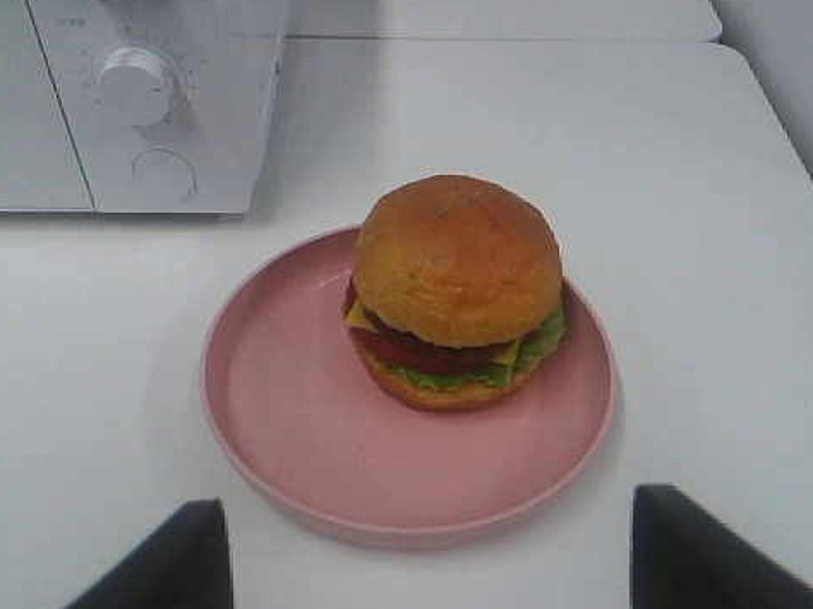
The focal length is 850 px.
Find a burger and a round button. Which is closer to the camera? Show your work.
Burger: pixel (451, 302), depth ~ 38.7 cm
Round button: pixel (163, 174), depth ~ 50.1 cm
Depths: 38.7 < 50.1
Closer to the camera: burger
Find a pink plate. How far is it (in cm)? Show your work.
Position in the image: (373, 470)
Opposite edges: (206, 344), (593, 450)
Apparent span = sqrt((593 - 206)**2 + (450 - 344)**2) = 401 px
Actual span ~ 20.0 cm
Depth = focal length * actual span / apparent span = 850 * 20.0 / 401 = 42.4 cm
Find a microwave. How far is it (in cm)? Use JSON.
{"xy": [74, 79], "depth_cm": 45.6}
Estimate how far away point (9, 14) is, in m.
0.429
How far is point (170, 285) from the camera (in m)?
0.507
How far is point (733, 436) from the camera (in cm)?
44.3
